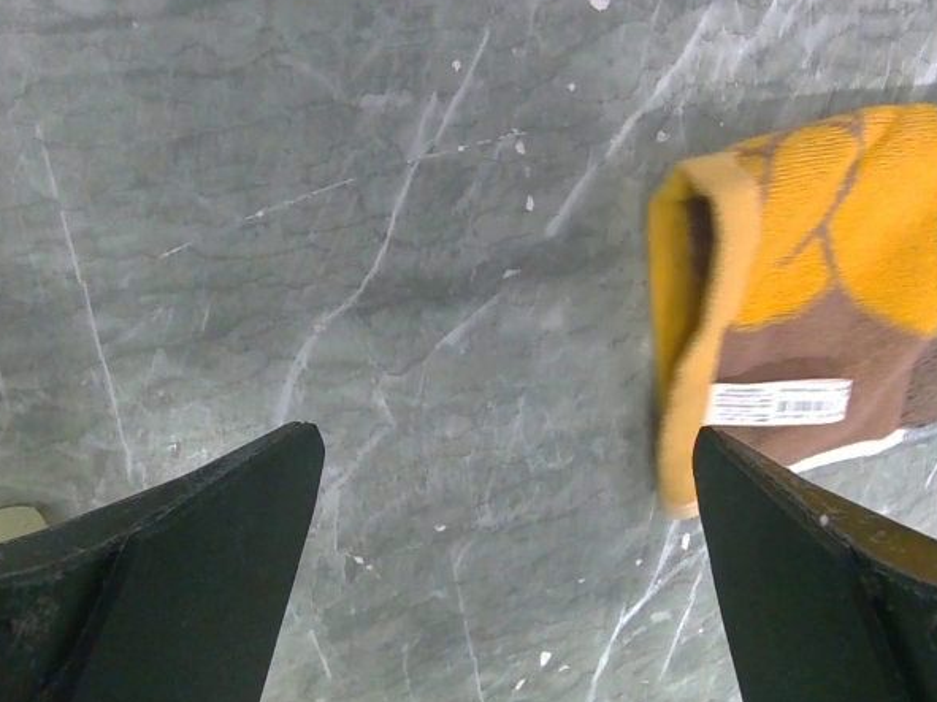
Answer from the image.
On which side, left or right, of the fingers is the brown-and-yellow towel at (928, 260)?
Right
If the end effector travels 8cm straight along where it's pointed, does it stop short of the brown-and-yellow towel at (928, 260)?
Yep
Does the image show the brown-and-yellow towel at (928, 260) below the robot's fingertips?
Nope
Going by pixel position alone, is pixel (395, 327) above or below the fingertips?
Above
